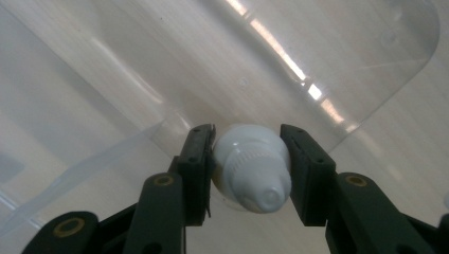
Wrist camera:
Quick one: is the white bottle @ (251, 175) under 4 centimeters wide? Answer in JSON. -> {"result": true}
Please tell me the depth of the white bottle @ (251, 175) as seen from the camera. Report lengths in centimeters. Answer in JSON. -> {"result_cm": 7.1}
